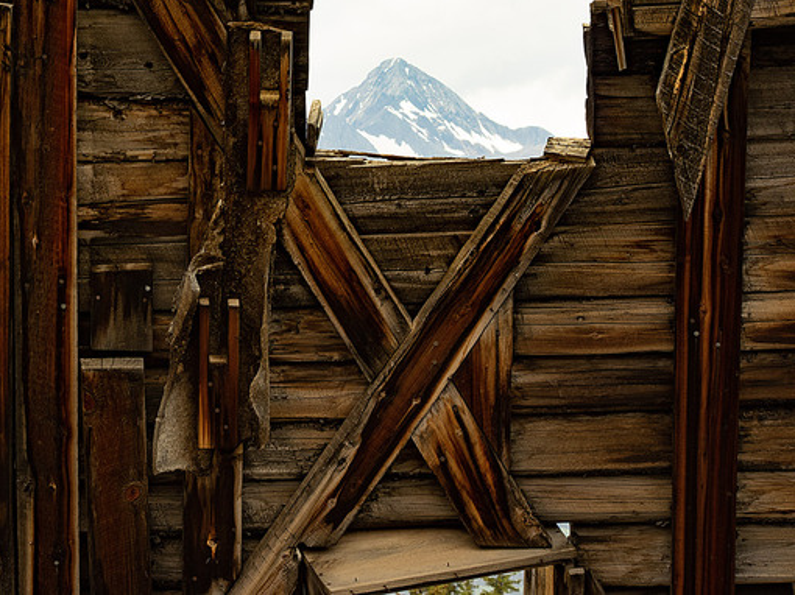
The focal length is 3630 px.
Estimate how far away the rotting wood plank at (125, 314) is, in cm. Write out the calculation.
Edges: (122, 264), (122, 353)
Real span: about 20.9 cm
Span in the image = 353 - 264 = 89 px
Distance from the camera = focal length * real span / span in the image = 3630 * 20.9 / 89 = 852.4 cm
